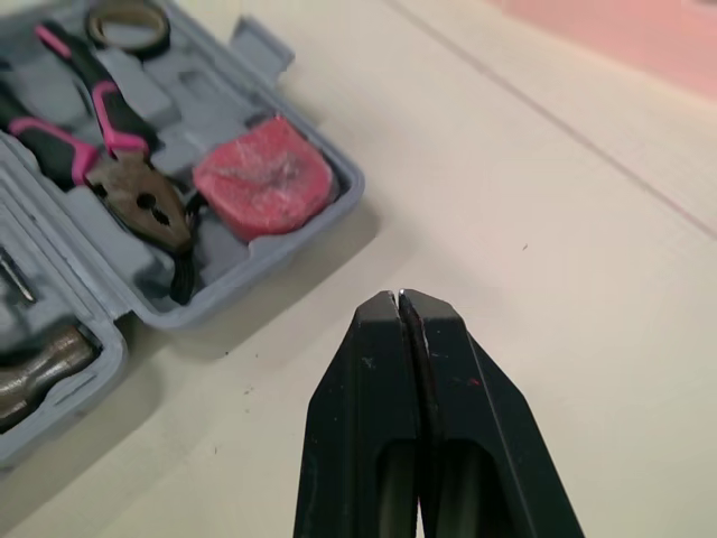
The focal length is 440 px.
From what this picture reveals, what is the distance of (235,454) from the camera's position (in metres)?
0.161

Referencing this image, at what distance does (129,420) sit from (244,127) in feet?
0.481

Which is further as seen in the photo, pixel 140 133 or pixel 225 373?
pixel 140 133

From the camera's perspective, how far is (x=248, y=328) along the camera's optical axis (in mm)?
182

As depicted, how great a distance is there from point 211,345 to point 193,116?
0.410ft

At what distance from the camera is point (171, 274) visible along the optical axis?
0.597 feet

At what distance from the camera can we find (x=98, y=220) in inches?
7.34

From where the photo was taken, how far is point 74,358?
159 millimetres

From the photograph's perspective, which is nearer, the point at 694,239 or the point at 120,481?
the point at 120,481

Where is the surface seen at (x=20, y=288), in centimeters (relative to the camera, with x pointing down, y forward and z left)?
(0.8, 17.0, 13.4)

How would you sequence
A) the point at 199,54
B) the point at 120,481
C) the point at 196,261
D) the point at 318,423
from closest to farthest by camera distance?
the point at 318,423, the point at 120,481, the point at 196,261, the point at 199,54

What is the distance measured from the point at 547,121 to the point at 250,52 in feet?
0.617

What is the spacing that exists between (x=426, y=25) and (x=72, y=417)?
31.4 cm

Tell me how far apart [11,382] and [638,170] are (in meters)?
0.336

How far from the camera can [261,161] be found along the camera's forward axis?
20.6cm

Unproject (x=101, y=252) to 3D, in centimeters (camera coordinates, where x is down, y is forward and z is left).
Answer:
(-0.7, 18.1, 10.8)

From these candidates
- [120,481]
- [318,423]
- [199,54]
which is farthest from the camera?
[199,54]

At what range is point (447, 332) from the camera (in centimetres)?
7.2

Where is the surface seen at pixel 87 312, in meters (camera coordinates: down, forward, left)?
(0.017, 0.168, 0.106)

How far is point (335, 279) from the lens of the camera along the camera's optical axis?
0.650 ft

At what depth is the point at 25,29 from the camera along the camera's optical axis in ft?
0.749

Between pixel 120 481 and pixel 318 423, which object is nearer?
pixel 318 423

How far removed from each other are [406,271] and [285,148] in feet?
0.273
